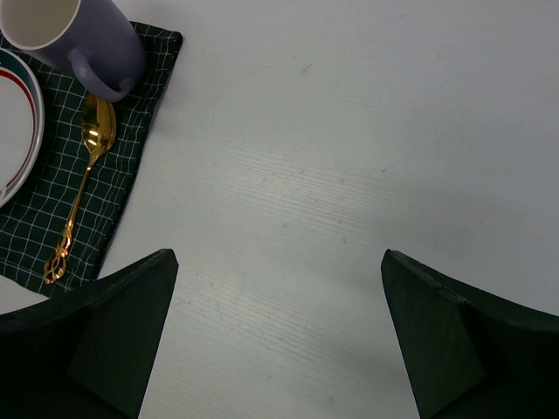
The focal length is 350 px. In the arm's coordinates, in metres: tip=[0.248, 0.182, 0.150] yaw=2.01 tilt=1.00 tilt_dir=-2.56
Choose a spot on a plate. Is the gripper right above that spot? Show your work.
Plate: at (22, 109)
Spot straight below the gripper: (317, 254)
Offset right in the image ≈ -0.323 m
Offset up in the image ≈ 0.161 m
Image right, in the arm's axes = (cos(yaw), sin(yaw)) = (cos(2.01), sin(2.01)) = (-0.425, 0.905)
Image up, in the arm's axes = (-sin(yaw), cos(yaw)) = (-0.905, -0.425)
Move = offset right · image right + offset up · image up = -0.323 · (-0.425, 0.905) + 0.161 · (-0.905, -0.425) = (-0.008, -0.361) m
Target = tip + move = (0.248, 0.182) + (-0.008, -0.361) = (0.240, -0.179) m
Length of the move = √((-0.008)² + (-0.361)²) = 0.361 m
Lined up (within 0.02 m)? 0.361 ≥ 0.02, so no
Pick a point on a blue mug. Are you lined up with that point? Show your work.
Blue mug: at (84, 38)
Spot straight below the gripper: (317, 254)
Offset right in the image ≈ -0.170 m
Offset up in the image ≈ 0.169 m
Image right, in the arm's axes = (cos(yaw), sin(yaw)) = (cos(2.01), sin(2.01)) = (-0.425, 0.905)
Image up, in the arm's axes = (-sin(yaw), cos(yaw)) = (-0.905, -0.425)
Move = offset right · image right + offset up · image up = -0.170 · (-0.425, 0.905) + 0.169 · (-0.905, -0.425) = (-0.081, -0.226) m
Target = tip + move = (0.248, 0.182) + (-0.081, -0.226) = (0.167, -0.044) m
Length of the move = √((-0.081)² + (-0.226)²) = 0.240 m
Lined up (within 0.02 m)? 0.240 ≥ 0.02, so no
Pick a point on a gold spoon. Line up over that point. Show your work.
Gold spoon: at (98, 113)
Spot straight below the gripper: (317, 254)
Offset right in the image ≈ -0.209 m
Offset up in the image ≈ 0.137 m
Image right, in the arm's axes = (cos(yaw), sin(yaw)) = (cos(2.01), sin(2.01)) = (-0.425, 0.905)
Image up, in the arm's axes = (-sin(yaw), cos(yaw)) = (-0.905, -0.425)
Move = offset right · image right + offset up · image up = -0.209 · (-0.425, 0.905) + 0.137 · (-0.905, -0.425) = (-0.035, -0.247) m
Target = tip + move = (0.248, 0.182) + (-0.035, -0.247) = (0.213, -0.065) m
Length of the move = √((-0.035)² + (-0.247)²) = 0.249 m
Lined up to begin with (within 0.02 m)? 0.249 ≥ 0.02, so no
